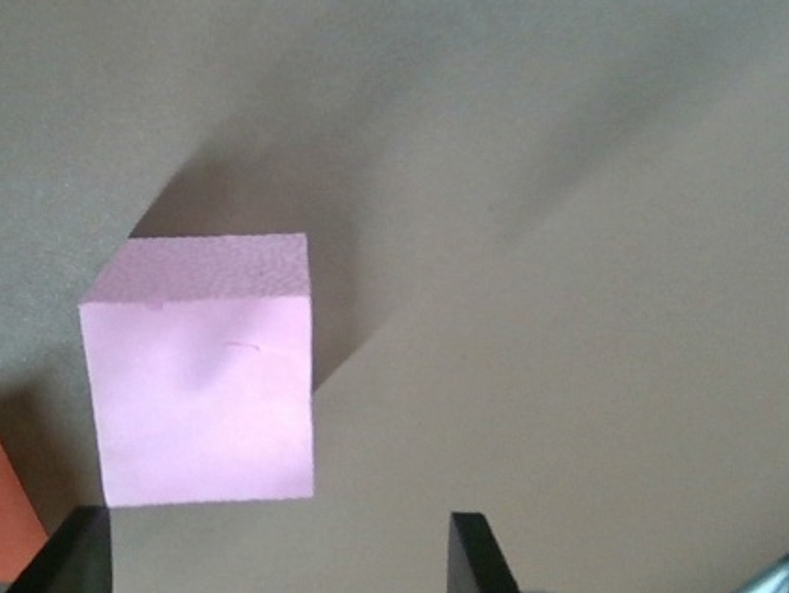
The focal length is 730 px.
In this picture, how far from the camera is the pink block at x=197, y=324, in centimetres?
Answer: About 19.0 centimetres
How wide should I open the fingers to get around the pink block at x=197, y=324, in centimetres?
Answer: About 5.8 centimetres
